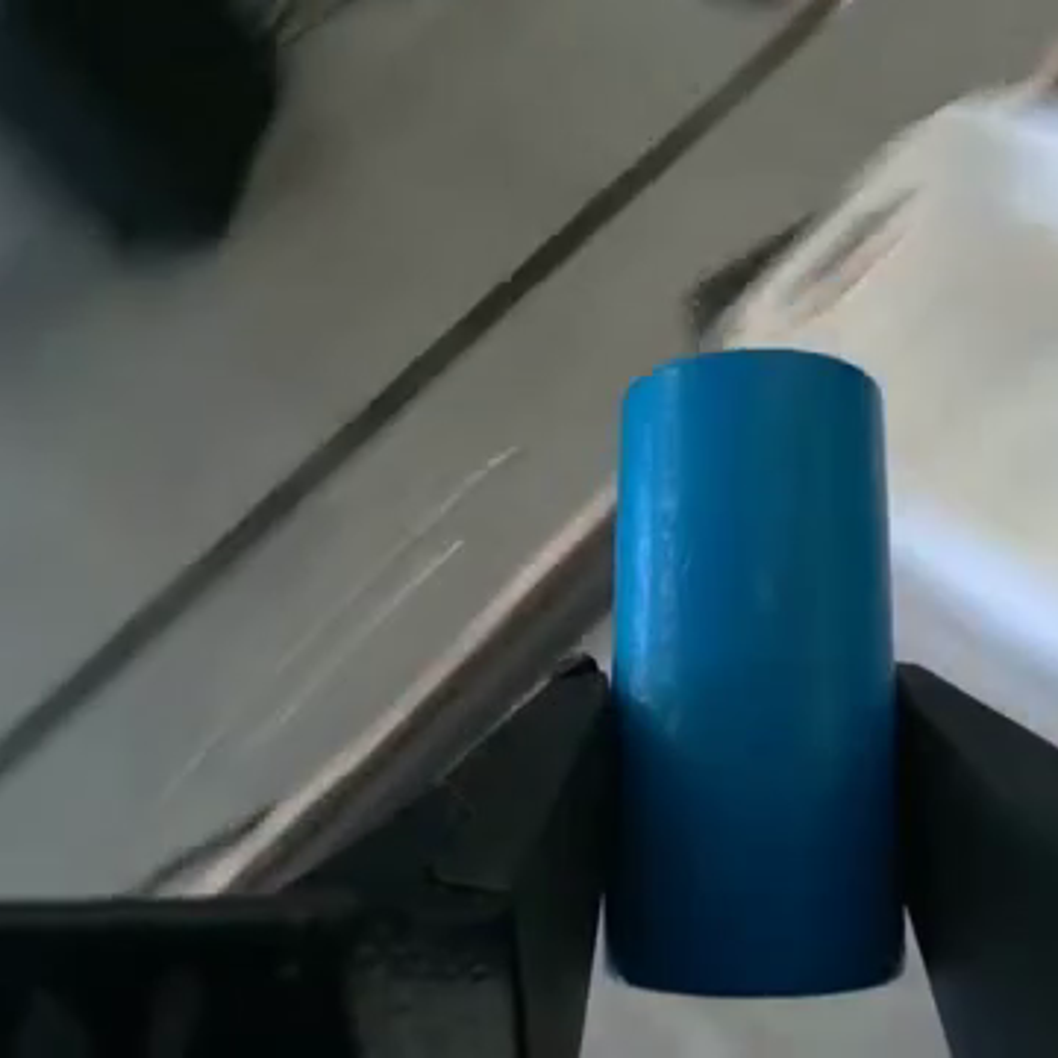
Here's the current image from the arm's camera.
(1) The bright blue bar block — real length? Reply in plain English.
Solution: The span of the bright blue bar block along its longest direction is 0.062 meters.
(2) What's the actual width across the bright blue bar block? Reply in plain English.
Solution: The physical width of the bright blue bar block comes out to 0.029 meters.
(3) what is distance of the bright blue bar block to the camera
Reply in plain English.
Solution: The camera is separated from the bright blue bar block by 0.091 meters.
